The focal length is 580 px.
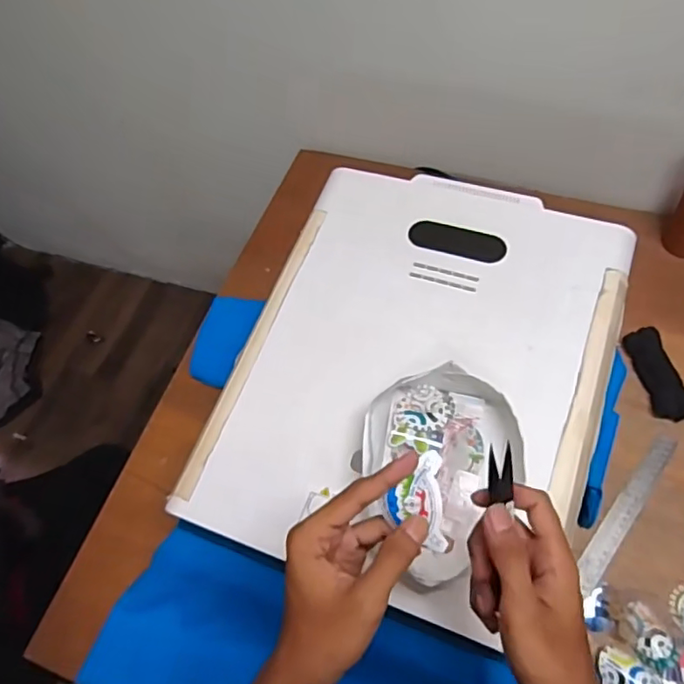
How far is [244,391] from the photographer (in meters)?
0.667

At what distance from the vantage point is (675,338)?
2.752ft

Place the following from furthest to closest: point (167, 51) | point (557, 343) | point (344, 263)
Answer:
1. point (167, 51)
2. point (344, 263)
3. point (557, 343)

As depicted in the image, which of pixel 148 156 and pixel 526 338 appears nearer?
pixel 526 338

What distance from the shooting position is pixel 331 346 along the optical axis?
68.4 cm

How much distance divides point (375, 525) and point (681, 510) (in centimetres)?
49.6

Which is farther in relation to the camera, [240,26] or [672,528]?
[240,26]

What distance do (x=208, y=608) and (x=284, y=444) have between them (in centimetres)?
22.3

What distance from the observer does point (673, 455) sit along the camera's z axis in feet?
2.404

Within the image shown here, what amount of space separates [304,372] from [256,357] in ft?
0.201

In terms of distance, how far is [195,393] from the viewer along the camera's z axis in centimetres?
84.6

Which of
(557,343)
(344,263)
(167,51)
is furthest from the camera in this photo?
(167,51)

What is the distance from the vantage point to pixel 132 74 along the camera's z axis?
6.481 ft

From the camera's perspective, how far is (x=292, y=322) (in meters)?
0.695

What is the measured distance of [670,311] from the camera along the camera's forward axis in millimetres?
860

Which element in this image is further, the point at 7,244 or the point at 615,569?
the point at 7,244

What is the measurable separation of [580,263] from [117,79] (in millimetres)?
1891

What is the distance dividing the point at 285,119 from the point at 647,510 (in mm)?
1926

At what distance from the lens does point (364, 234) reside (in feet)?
2.440

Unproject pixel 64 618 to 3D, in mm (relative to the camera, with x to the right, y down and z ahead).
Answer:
(-350, 348, 726)

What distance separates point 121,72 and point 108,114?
0.505ft

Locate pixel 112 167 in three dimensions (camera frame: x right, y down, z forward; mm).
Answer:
(-806, -616, 2028)

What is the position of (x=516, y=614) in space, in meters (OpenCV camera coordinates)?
(0.104, 0.163, 0.344)
